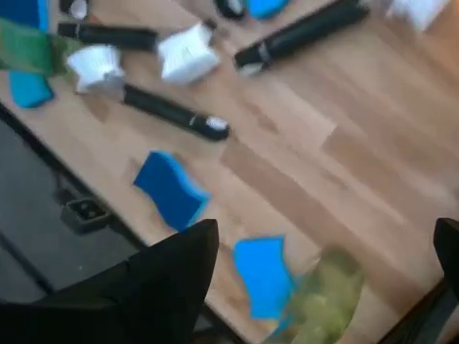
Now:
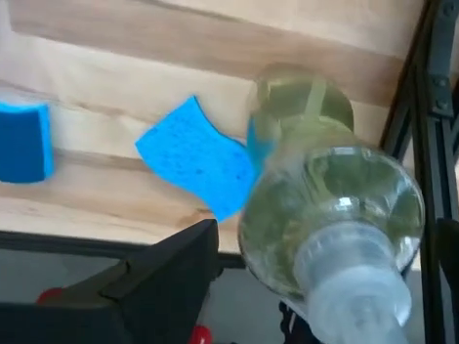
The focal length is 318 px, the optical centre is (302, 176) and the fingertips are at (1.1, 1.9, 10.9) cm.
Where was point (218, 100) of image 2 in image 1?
[294, 245]
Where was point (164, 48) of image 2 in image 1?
[282, 204]
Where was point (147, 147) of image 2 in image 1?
[240, 248]
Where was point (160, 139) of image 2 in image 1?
[249, 248]
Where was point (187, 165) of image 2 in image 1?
[254, 270]
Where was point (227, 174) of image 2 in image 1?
[272, 289]
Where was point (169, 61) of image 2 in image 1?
[280, 211]
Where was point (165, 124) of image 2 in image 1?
[257, 242]
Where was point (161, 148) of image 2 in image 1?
[247, 253]
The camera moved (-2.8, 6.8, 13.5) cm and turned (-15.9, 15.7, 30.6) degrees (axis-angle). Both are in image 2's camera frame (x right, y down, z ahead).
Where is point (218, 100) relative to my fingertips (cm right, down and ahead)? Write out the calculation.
Same point in image 1: (294, 245)
Lens distortion: small
With the camera's turn undone = (294, 245) rotated by (15.9, -15.7, -30.6) degrees = (223, 178)
Parallax in y = 178 - 100 = 78 px
Pixels from centre = 178 - 176 = 2 px
Depth = (focal length * move down - pixels from centre * move ahead) / parallax = (318 * 6.8 - 2 * 13.5) / 78 = (2162.4 - 27) / 78 = 2135.4 / 78 = 27.4 cm
Right of the camera = (x - centre x) * depth / focal length = (218 - 302) * 27.4 / 318 = -7.2 cm
Down from the camera = (y - centre y) * depth / focal length = (100 - 176) * 27.4 / 318 = -6.5 cm
Offset = (right, down, depth) - fingertips = (-7.2, -6.5, 27.4) - (1.1, 1.9, 10.9) = (-8.3, -8.4, 16.5) cm
Between the fingers? no
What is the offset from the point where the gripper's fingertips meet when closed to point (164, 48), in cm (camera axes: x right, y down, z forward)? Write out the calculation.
Same point in image 1: (282, 204)
Lens distortion: small
With the camera's turn undone = (282, 204) rotated by (15.9, -15.7, -30.6) degrees = (188, 149)
Parallax in y = 149 - 48 = 101 px
Pixels from centre = 149 - 176 = -27 px
Depth = (focal length * move down - pixels from centre * move ahead) / parallax = (318 * 6.8 - (-27) * 13.5) / 101 = (2162.4 - (-364.5)) / 101 = 2526.9 / 101 = 25.0 cm
Right of the camera ~ -11.0 cm
Down from the camera ~ -10.2 cm
Offset = (right, down, depth) - fingertips = (-11.0, -10.2, 25.0) - (1.1, 1.9, 10.9) = (-12.1, -12.1, 14.1) cm
Between the fingers? no
